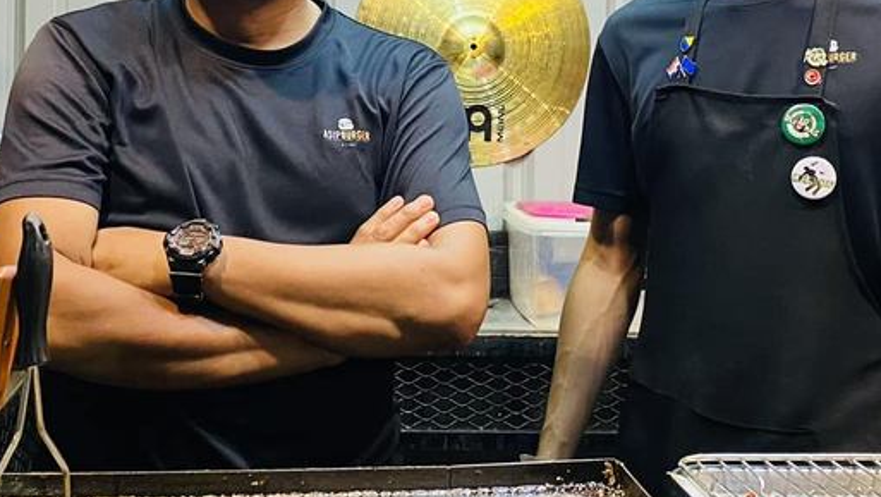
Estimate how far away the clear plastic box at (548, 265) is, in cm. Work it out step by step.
Edge pixels: (548, 201), (548, 327)
Actual span ~ 40.1 cm
Span in pixels = 327 - 201 = 126 px
Focal length ~ 1300 px
Distance from the camera = focal length * actual span / span in pixels = 1300 * 40.1 / 126 = 413.7 cm
